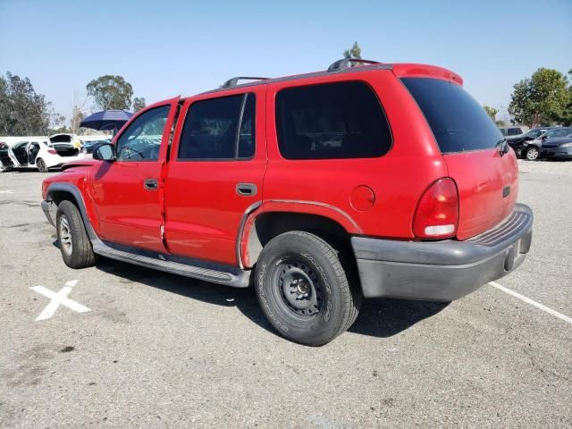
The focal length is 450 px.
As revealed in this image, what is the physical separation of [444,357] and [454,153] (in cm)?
135

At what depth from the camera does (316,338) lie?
10.2 feet

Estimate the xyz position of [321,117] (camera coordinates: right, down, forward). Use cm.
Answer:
(24, -67, 308)

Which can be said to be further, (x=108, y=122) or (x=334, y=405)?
(x=108, y=122)

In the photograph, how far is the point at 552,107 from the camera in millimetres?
45625

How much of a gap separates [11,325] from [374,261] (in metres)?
3.02

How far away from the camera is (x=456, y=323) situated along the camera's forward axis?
3523mm

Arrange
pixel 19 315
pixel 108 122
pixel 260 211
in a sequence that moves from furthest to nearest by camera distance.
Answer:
1. pixel 108 122
2. pixel 19 315
3. pixel 260 211

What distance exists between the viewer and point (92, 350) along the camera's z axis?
3.22 metres

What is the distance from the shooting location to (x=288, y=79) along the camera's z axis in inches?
130

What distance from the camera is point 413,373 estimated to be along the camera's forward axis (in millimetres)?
2820

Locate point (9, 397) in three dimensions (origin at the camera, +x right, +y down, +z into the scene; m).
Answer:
(-1.63, 1.08, 2.65)

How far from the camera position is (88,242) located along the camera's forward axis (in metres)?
5.07

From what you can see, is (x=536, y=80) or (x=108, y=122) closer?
(x=108, y=122)

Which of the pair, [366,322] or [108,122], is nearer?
[366,322]

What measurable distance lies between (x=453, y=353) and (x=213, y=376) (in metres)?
1.62

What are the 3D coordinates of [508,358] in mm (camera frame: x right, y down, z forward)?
(1465, 952, 2959)

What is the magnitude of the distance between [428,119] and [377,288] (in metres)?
1.10

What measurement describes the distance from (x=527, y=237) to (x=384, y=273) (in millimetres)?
1455

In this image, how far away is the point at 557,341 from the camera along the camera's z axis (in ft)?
10.4

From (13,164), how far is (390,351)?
22.7 metres

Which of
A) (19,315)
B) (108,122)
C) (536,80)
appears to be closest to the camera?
(19,315)

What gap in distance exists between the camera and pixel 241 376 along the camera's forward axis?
111 inches
